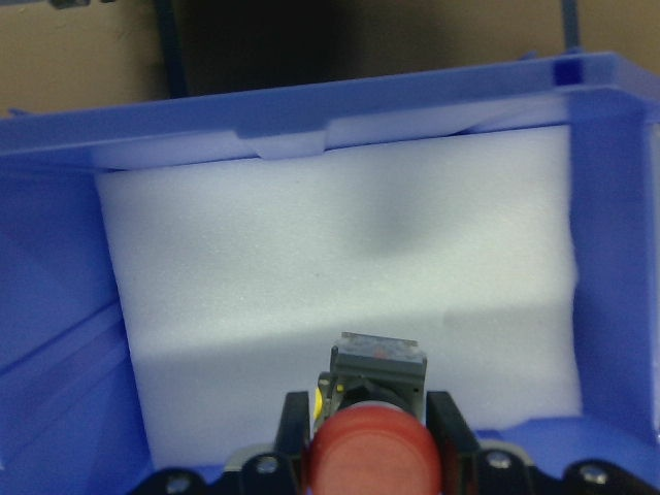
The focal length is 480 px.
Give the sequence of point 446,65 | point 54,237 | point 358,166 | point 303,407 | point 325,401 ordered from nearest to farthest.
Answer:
point 303,407, point 325,401, point 54,237, point 358,166, point 446,65

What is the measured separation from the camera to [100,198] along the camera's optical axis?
25.6 cm

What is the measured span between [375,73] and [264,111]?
0.154m

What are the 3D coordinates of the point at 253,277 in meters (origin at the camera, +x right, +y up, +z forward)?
(-0.044, -0.017, 0.270)

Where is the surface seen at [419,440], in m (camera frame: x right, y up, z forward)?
(0.025, -0.054, 0.135)

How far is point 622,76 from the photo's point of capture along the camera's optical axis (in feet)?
0.537

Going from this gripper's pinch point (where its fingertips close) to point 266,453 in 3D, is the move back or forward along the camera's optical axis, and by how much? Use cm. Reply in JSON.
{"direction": "back", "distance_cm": 4.2}

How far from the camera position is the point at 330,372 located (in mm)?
186

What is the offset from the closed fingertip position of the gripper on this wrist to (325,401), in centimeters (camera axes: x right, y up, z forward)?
(-1.4, 0.1, 1.7)

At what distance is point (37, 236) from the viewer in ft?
0.668

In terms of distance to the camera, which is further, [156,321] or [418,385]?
[156,321]

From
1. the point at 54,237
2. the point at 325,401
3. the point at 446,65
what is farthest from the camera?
the point at 446,65

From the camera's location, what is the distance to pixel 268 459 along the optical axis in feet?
0.370

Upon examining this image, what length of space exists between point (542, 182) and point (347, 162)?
111 millimetres

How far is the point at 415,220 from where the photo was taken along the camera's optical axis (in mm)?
270

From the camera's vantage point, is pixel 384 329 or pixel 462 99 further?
pixel 384 329

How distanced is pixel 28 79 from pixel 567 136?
0.310 metres

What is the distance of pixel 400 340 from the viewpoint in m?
0.208

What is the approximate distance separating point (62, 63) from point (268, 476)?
27.1 centimetres

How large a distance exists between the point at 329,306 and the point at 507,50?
18.7 centimetres

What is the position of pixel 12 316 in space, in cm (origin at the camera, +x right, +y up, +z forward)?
(-12.2, -2.6, 18.3)

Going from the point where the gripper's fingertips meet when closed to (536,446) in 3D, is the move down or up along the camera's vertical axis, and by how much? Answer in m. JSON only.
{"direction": "down", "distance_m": 0.054}

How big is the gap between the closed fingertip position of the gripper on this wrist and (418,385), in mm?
28

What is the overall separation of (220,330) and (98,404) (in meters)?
0.070

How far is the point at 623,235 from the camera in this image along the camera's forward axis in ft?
0.821

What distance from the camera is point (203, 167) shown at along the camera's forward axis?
259 mm

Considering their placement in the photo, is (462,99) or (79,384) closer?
(462,99)
